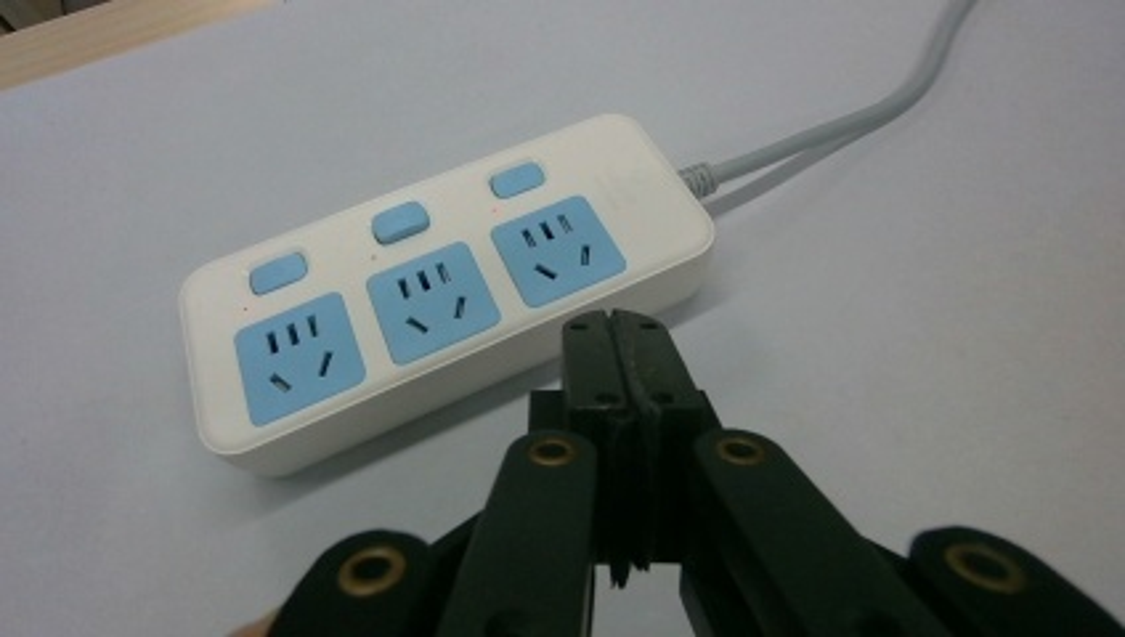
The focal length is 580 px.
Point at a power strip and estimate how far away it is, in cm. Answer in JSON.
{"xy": [404, 301], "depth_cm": 17.6}
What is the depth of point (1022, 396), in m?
0.184
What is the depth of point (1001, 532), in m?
0.165
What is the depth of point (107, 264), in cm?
22.8
